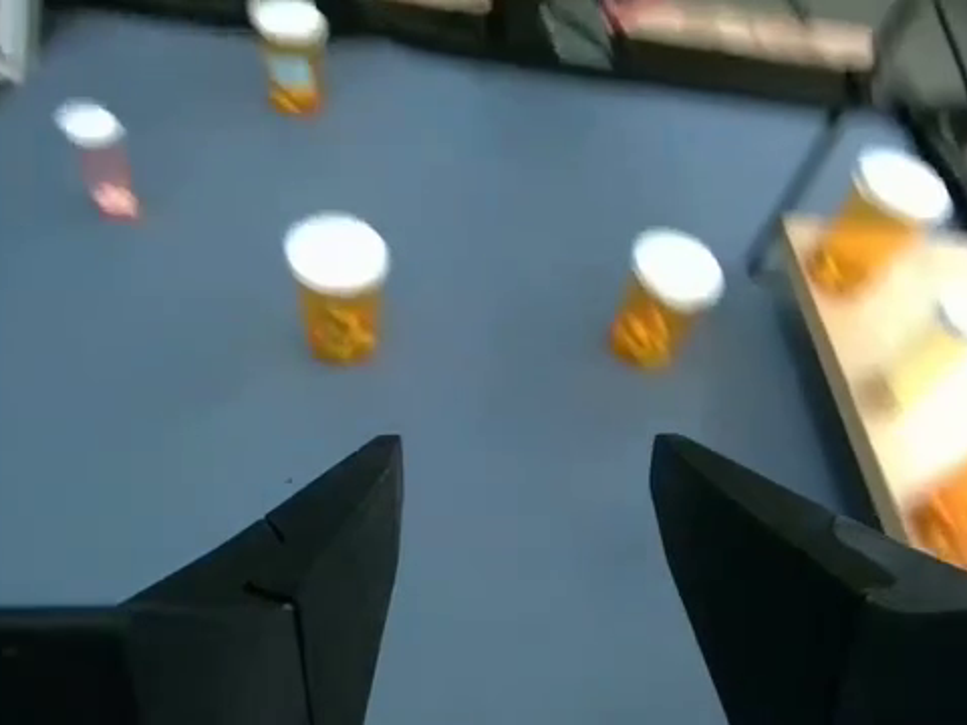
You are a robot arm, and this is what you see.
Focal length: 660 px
> If a horizontal line sweeps up the photo from its bottom edge, which would it touch first, the white cap at [335, 248] or the small bottle at [89, 123]?
A) the small bottle
B) the white cap
B
> Would 'it's to the right of the white cap at [335, 248]' be a correct hint for locating the small bottle at [89, 123] in this photo?
A) no
B) yes
A
> Measuring distance in pixels from the image's bottom edge, which of the small bottle at [89, 123] or the white cap at [335, 248] is closer?
A) the white cap
B) the small bottle
A
